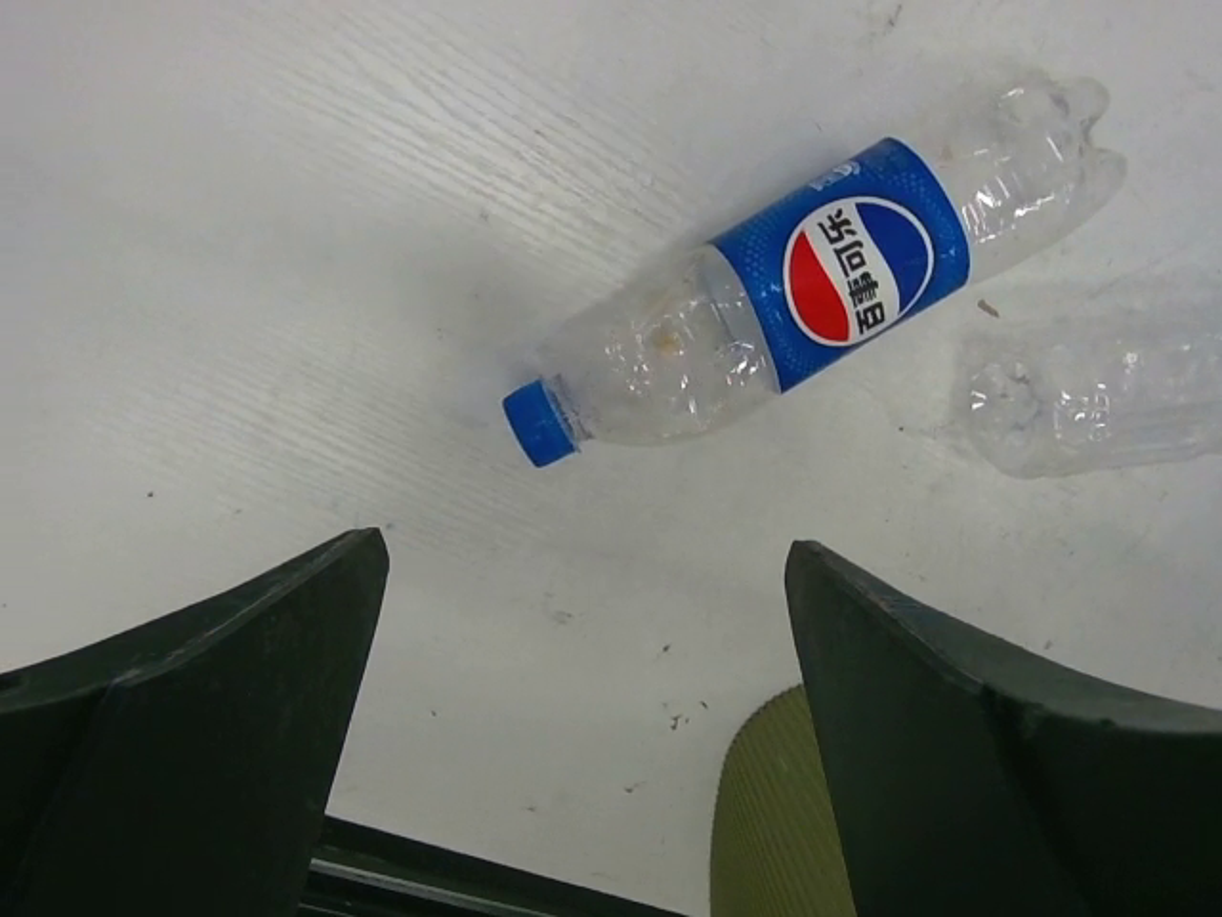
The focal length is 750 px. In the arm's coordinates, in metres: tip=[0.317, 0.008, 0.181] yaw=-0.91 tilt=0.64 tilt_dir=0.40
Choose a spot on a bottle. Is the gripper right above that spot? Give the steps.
Bottle: at (930, 211)
Spot straight below the gripper: (534, 423)
Error right in the picture ≈ 0.133 m
Error up in the picture ≈ 0.073 m
Picture right, in the arm's axes = (cos(yaw), sin(yaw)) = (cos(-0.91), sin(-0.91)) = (0.614, -0.790)
Picture up, in the arm's axes = (-sin(yaw), cos(yaw)) = (0.790, 0.614)
Move = error right × picture right + error up × picture up = 0.133 × (0.614, -0.790) + 0.073 × (0.790, 0.614) = (0.139, -0.060) m
Goal = tip + move = (0.317, 0.008) + (0.139, -0.060) = (0.456, -0.052) m
Length of the move = √(0.139² + (-0.060)²) = 0.151 m
Lined up (within 0.02 m)? 0.151 ≥ 0.02, so no
